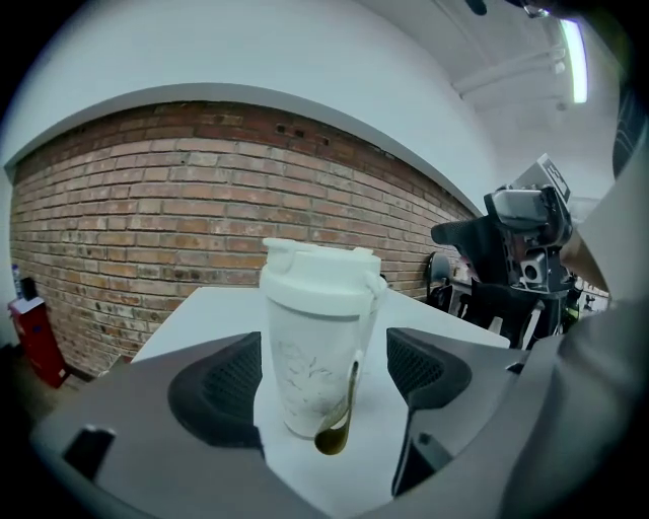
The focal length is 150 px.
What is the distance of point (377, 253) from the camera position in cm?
74.1

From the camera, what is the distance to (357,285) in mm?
78

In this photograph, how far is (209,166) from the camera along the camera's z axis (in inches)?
15.97

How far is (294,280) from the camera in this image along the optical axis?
0.072 metres

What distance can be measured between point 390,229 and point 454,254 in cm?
90.4

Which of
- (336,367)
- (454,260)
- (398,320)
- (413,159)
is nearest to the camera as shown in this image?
(336,367)

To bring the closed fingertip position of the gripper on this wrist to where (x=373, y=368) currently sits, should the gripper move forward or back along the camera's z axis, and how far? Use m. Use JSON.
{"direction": "forward", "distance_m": 0.107}

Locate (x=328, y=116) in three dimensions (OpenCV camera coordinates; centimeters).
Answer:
(1.0, -53.2, 44.8)

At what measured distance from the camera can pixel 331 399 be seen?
7.5cm

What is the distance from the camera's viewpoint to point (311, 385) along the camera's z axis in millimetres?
73

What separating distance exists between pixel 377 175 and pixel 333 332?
79.6cm

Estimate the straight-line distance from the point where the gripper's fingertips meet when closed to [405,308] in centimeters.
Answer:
45.7

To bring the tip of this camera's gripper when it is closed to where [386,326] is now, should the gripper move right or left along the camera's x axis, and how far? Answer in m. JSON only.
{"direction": "right", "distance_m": 0.148}

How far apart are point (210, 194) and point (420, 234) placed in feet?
3.556

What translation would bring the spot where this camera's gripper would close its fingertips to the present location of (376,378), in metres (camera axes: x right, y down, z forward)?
(0.072, 0.134, 0.085)

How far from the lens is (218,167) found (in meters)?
0.420

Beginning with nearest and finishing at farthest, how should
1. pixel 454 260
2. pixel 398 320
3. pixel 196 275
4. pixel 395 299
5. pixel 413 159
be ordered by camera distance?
pixel 398 320
pixel 196 275
pixel 395 299
pixel 413 159
pixel 454 260

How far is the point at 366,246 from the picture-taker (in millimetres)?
705

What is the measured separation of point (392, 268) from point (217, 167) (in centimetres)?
91.5

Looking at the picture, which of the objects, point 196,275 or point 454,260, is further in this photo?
point 454,260

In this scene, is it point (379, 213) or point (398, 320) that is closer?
point (398, 320)

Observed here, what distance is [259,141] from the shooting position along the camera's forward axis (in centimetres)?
45.5

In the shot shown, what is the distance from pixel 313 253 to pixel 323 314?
0.094ft

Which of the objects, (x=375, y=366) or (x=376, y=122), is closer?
(x=375, y=366)

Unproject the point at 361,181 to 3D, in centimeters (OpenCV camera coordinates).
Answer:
(16.6, -35.1, 64.8)

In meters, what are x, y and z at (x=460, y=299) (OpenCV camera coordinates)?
(1.156, 0.352, 1.031)

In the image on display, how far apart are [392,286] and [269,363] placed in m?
0.773
